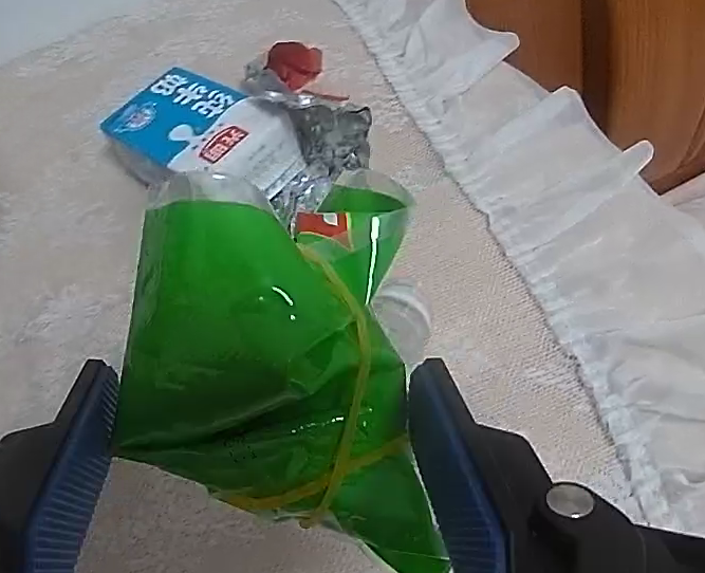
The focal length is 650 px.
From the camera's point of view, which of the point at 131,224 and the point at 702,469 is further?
the point at 131,224

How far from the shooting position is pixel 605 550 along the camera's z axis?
70 millimetres

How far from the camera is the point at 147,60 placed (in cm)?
45.0

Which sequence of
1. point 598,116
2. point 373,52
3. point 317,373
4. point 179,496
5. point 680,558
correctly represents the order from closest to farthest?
point 680,558
point 317,373
point 179,496
point 373,52
point 598,116

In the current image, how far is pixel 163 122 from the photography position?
0.342m

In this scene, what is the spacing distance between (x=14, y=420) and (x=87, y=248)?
111 millimetres

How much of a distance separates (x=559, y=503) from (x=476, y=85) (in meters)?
0.350

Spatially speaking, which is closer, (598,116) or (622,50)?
(622,50)

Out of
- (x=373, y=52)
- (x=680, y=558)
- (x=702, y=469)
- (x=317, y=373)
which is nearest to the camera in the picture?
(x=680, y=558)

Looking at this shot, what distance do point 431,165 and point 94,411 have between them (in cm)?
28.7

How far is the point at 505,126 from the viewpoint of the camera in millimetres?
356

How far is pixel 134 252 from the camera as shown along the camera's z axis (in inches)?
13.81

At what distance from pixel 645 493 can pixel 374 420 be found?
18.0 cm

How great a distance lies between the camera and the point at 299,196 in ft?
1.147

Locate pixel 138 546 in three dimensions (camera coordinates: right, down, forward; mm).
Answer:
(-89, 115, 258)

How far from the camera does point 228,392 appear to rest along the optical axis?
115 mm

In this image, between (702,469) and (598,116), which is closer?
(702,469)

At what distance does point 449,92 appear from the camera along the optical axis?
15.11 inches

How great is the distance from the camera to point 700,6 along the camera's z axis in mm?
504

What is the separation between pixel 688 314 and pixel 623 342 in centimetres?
3.7

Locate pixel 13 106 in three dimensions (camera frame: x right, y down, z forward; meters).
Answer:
(-0.261, -0.136, 0.440)

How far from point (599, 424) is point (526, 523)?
8.14 inches

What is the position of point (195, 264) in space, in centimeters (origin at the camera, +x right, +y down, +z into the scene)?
(-2.9, -0.4, 11.9)
